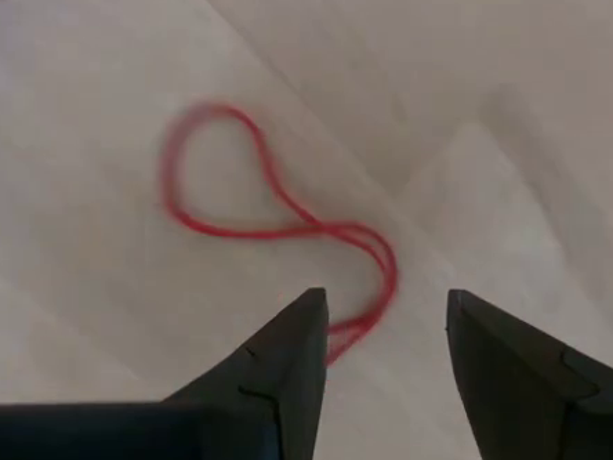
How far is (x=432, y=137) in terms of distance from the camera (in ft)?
0.425

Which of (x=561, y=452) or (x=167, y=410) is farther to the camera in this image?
(x=561, y=452)

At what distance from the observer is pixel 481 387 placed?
82 mm

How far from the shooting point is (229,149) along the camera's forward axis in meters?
0.127

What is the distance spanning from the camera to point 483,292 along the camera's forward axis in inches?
5.63

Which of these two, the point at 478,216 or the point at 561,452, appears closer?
the point at 561,452

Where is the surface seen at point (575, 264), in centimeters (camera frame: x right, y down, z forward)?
(9.0, 1.2, 14.3)

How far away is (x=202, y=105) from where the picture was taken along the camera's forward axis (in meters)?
0.124

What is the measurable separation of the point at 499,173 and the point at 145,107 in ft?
0.339

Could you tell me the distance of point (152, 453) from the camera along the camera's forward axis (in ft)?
0.120

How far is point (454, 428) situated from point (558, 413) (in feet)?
0.358

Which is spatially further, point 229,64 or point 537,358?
point 229,64

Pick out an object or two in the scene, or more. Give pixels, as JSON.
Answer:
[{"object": "red rubber band", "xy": [268, 217]}]

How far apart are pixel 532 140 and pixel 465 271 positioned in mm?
45

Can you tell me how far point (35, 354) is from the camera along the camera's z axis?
0.138 meters

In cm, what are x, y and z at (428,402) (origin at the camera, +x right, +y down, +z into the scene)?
(4.3, 6.0, 15.2)

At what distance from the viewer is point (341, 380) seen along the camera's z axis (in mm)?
147
